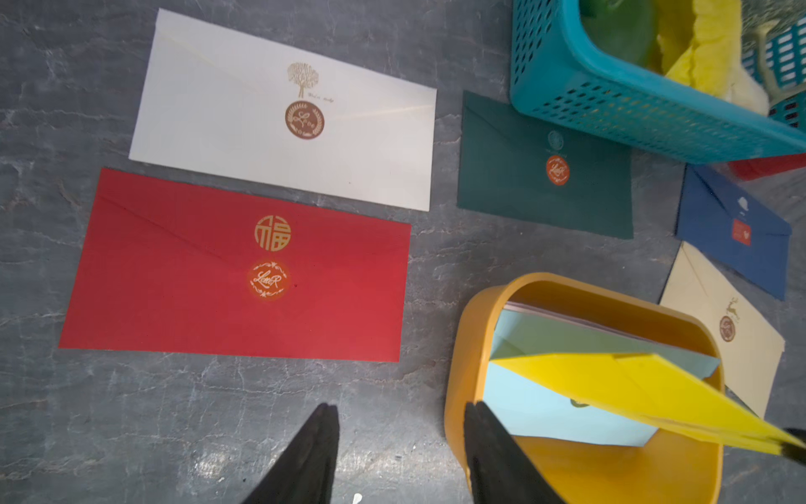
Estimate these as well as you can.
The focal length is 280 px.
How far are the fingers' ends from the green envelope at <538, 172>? 27.0 centimeters.
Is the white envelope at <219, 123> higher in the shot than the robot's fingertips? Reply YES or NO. YES.
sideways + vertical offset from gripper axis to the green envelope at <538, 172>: Right by 14.1 centimeters; up by 2.8 centimeters.
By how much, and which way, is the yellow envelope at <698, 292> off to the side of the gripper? Right by 36.3 centimeters.
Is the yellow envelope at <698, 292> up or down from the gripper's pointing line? Down.
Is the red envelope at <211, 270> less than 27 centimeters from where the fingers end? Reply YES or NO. YES.
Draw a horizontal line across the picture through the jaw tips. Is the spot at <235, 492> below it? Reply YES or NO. YES.
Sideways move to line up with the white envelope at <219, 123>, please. Left by 13.4 centimeters.
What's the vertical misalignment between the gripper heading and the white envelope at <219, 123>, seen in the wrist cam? Up by 7.5 centimeters.
